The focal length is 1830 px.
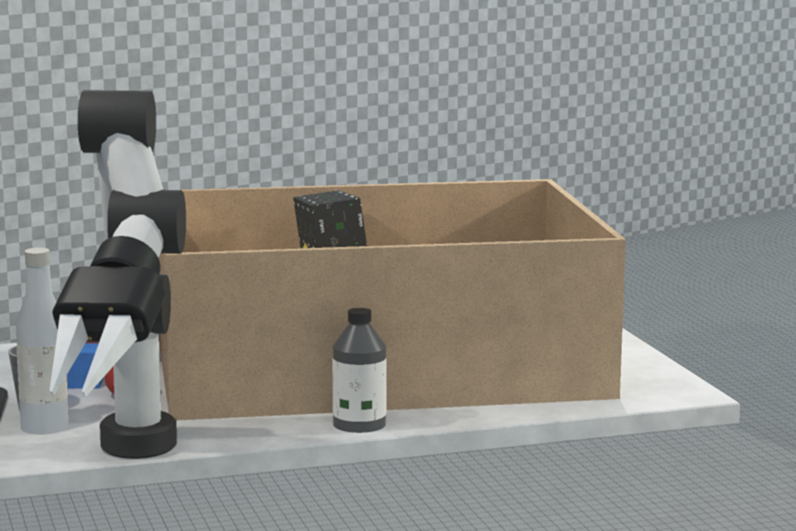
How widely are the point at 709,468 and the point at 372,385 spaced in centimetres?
226.1

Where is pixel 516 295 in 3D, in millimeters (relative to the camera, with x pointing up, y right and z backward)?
(-40, 155, -2391)

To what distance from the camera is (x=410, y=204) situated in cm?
274.3

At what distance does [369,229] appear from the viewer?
2.742 m

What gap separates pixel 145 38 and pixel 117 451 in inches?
132.34

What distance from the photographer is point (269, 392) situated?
7.766 feet

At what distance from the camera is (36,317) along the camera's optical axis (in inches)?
89.27

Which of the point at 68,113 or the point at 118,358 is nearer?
the point at 118,358

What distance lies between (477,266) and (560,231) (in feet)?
1.161

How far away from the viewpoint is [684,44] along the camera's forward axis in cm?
674.0

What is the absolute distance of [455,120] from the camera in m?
6.181

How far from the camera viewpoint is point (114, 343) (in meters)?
1.879

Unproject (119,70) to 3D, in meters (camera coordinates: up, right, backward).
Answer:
(0.575, -0.822, -5.400)

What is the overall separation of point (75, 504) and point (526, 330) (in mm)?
2011

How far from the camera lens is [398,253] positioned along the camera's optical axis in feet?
7.711

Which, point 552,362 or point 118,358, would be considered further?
point 552,362

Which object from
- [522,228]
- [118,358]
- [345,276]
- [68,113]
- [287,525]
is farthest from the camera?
[68,113]
